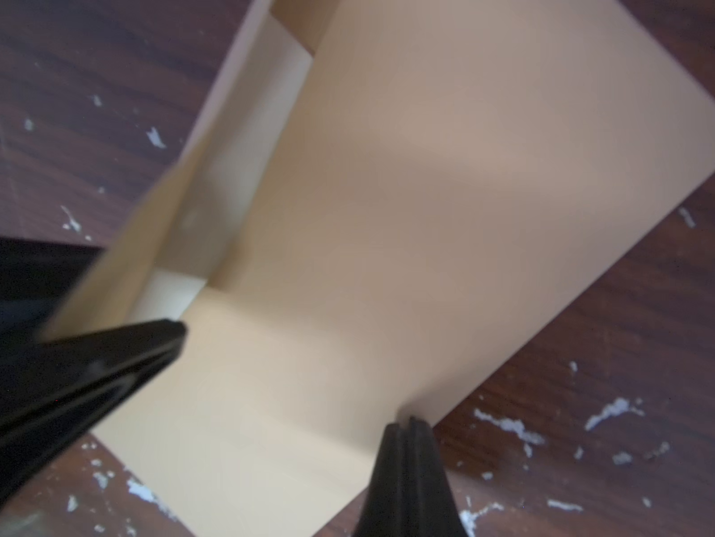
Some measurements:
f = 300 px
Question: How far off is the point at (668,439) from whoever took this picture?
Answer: 78 millimeters.

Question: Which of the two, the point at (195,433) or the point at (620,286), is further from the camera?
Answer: The point at (195,433).

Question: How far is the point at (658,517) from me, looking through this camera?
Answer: 81 millimeters.

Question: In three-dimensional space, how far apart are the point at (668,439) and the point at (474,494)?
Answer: 60 millimeters.

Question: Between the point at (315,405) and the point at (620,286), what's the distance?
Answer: 104 millimeters.

